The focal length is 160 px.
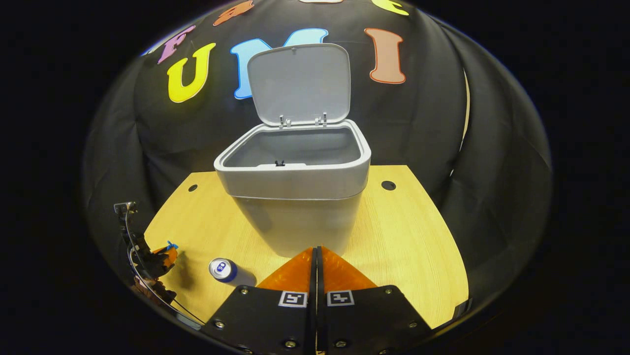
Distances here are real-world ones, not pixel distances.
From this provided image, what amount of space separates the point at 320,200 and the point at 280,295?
12.5 cm

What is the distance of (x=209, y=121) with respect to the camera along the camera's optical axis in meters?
0.488

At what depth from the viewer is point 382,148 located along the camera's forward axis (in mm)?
595

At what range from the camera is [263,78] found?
0.743ft

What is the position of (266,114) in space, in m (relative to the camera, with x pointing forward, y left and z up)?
(0.288, 0.103, 0.160)

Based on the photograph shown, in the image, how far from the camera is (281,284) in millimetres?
79

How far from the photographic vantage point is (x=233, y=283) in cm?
19.1

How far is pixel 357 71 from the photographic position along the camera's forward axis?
0.388 m

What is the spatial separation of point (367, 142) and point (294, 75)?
1.428 feet

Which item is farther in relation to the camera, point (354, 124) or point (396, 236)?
point (396, 236)

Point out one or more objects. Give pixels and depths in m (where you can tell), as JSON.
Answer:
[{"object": "blue paper", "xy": [171, 245]}, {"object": "grey bin", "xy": [300, 187], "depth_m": 0.164}, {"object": "can", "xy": [223, 270], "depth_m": 0.192}]

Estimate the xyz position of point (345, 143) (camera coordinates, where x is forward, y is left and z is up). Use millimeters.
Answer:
(307, -62, 88)

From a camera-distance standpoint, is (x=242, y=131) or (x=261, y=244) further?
(x=242, y=131)

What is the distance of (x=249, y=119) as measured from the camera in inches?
19.75

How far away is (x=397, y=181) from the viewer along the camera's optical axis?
517 mm

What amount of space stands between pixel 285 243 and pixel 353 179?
0.649ft

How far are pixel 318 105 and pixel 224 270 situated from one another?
382 mm
